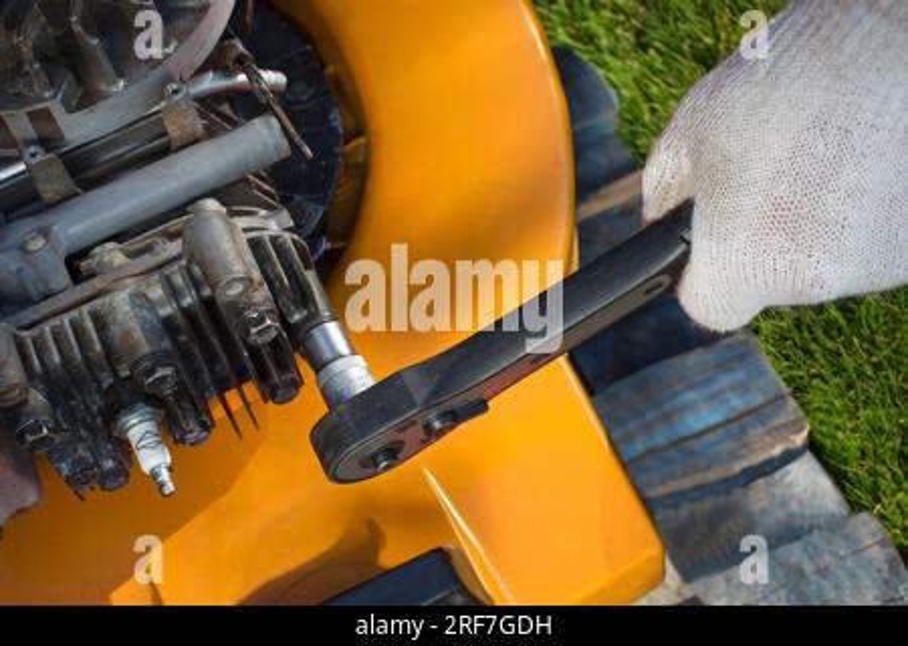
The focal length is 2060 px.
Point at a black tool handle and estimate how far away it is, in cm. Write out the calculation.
Pixel: (497, 356)
Edges: (323, 465), (691, 231)
Size in the image = √((691 - 323)² + (465 - 231)²) = 436 px
Physical size ≈ 16.0 cm
Distance from the camera = focal length · physical size / size in the image = 2060 · 16.0 / 436 = 75.6 cm
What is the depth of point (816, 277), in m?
0.785
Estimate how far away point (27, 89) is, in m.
0.765
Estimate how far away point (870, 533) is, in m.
1.019
